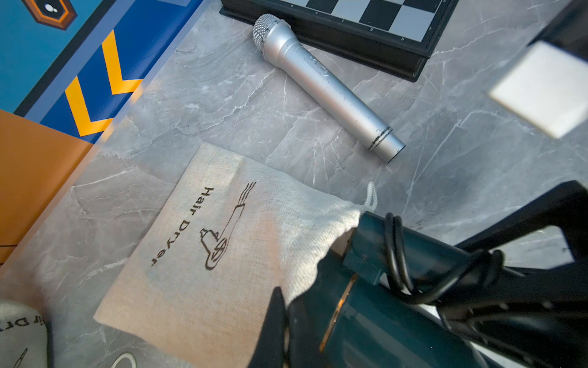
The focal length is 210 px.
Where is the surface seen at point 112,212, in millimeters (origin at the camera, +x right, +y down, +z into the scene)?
(-255, 43, 300)

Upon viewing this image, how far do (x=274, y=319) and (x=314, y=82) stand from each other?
0.23 m

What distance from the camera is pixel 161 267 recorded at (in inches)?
9.21

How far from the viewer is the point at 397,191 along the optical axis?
0.753 ft

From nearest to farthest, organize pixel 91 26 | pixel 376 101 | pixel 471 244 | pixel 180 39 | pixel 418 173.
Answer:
pixel 471 244 < pixel 418 173 < pixel 376 101 < pixel 91 26 < pixel 180 39

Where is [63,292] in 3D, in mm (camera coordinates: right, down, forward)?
(-313, 146, 288)

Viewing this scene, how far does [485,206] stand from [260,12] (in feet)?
1.15

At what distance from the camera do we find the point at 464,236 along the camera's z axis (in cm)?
20.9

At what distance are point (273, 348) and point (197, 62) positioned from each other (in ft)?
1.22

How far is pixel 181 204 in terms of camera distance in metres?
0.27

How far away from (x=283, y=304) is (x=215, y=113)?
0.911 feet

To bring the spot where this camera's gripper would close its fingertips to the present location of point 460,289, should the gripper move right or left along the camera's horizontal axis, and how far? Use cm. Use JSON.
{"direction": "right", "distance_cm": 9.2}

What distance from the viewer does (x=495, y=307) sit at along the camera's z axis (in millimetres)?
96

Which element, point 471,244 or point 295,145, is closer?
point 471,244

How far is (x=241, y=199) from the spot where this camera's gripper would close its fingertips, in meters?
0.14

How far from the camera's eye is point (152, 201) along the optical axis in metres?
0.29

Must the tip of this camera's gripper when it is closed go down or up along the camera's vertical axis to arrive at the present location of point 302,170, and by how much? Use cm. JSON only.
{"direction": "up", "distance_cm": 6.2}

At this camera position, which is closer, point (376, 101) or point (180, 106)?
point (376, 101)

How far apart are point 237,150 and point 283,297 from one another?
22.0 cm

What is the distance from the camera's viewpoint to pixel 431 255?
4.70 inches

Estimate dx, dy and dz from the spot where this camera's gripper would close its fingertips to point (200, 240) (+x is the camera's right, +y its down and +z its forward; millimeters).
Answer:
(-97, 12, 134)

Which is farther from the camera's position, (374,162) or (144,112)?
(144,112)

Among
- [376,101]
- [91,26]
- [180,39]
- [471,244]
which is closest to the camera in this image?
[471,244]

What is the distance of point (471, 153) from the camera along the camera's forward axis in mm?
223

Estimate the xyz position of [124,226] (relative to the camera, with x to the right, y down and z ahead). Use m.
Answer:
(-0.230, 0.060, 0.291)

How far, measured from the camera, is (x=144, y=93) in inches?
13.22

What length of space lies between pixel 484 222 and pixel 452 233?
32mm
